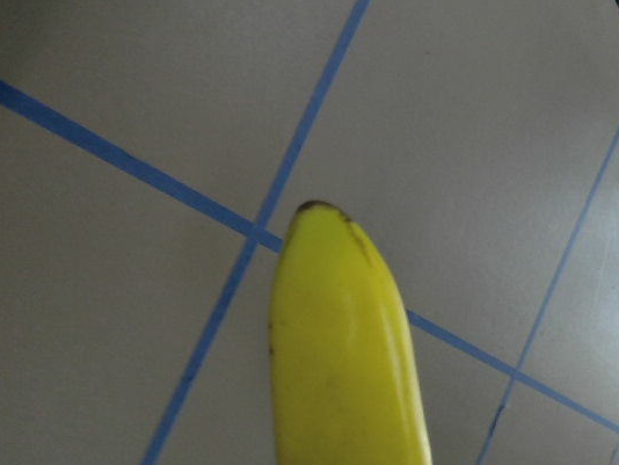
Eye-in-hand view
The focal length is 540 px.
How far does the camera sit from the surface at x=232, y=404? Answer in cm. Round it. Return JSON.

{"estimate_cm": 37}

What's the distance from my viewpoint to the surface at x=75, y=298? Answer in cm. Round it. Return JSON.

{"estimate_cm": 29}

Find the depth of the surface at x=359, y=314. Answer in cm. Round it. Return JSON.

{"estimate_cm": 13}

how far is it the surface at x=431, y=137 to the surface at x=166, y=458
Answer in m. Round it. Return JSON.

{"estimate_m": 0.31}

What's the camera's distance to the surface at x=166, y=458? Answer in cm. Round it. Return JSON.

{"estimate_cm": 35}

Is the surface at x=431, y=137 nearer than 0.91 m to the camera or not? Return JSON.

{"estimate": true}

